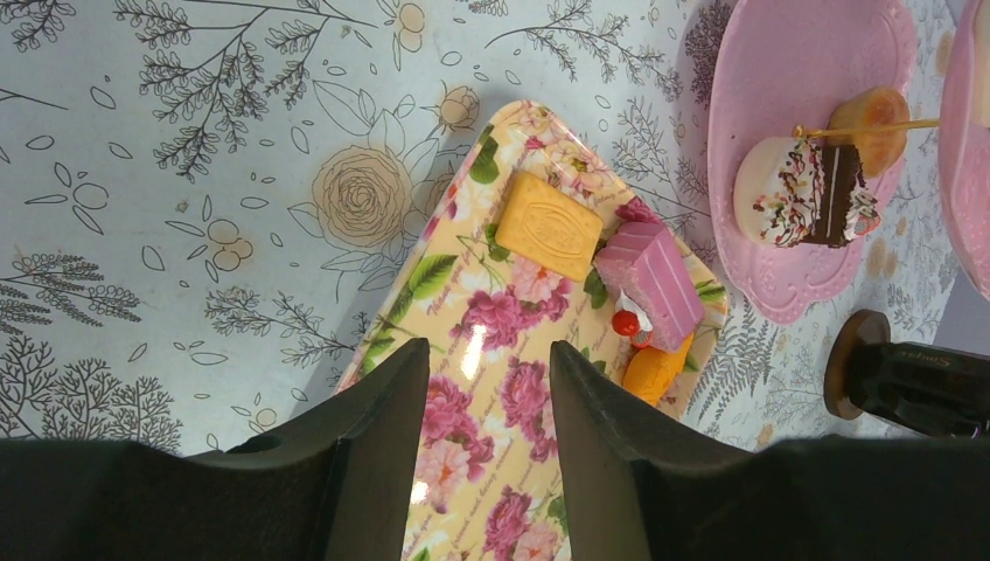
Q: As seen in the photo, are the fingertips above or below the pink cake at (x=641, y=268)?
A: In the photo, the fingertips are below the pink cake at (x=641, y=268).
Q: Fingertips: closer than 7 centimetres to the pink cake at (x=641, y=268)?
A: Nope.
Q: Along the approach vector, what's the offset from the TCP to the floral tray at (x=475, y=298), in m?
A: 0.060 metres more.
